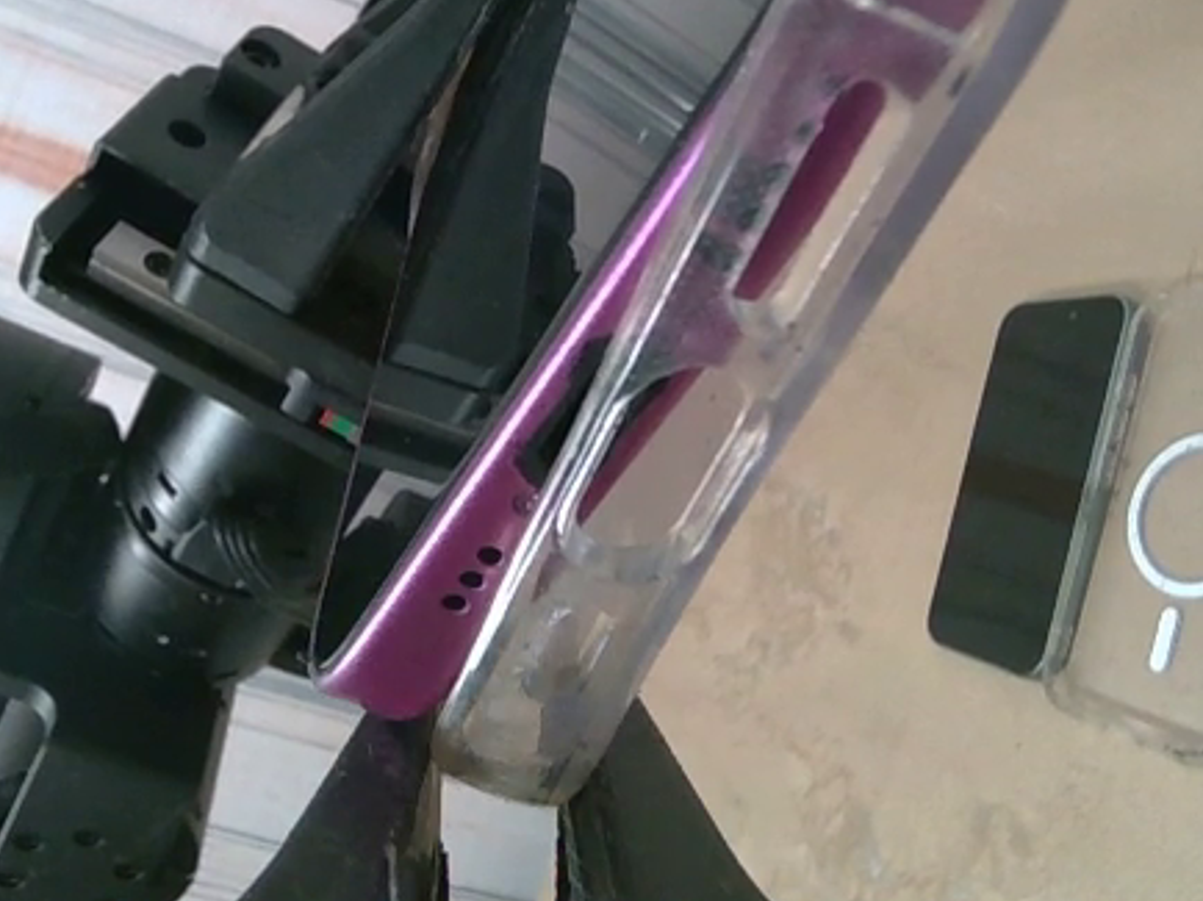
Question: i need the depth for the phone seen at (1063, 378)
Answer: about 42.3 centimeters

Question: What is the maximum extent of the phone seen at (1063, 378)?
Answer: about 14.7 centimeters

